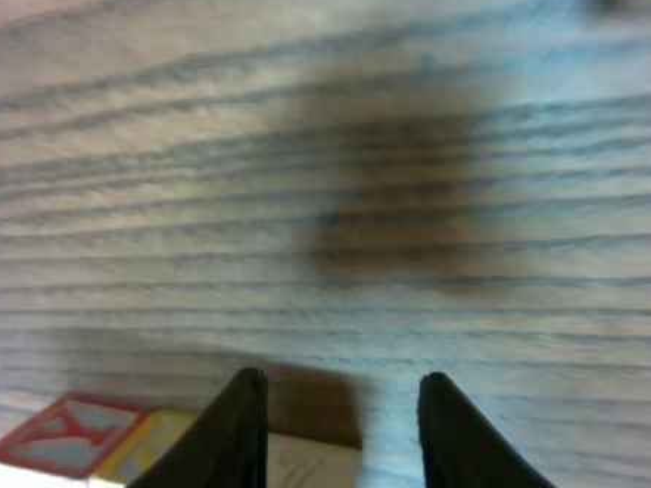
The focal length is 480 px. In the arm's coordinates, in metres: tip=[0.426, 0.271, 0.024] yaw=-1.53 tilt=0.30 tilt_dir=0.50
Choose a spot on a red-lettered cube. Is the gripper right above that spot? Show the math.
Red-lettered cube: pixel (49, 453)
Going straight down, the gripper lands at: (373, 337)
Error right in the image ≈ -0.078 m
Error up in the image ≈ -0.027 m
Image right, in the arm's axes = (cos(yaw), sin(yaw)) = (cos(-1.53), sin(-1.53)) = (0.041, -0.999)
Image up, in the arm's axes = (-sin(yaw), cos(yaw)) = (0.999, 0.041)
Move = error right × image right + error up × image up = -0.078 × (0.041, -0.999) + (-0.027) × (0.999, 0.041) = (-0.030, 0.077) m
Goal = tip + move = (0.426, 0.271) + (-0.030, 0.077) = (0.396, 0.348) m
Distance to move = √((-0.030)² + 0.077²) = 0.083 m
Lined up (within 0.02 m)? 0.083 ≥ 0.02, so no
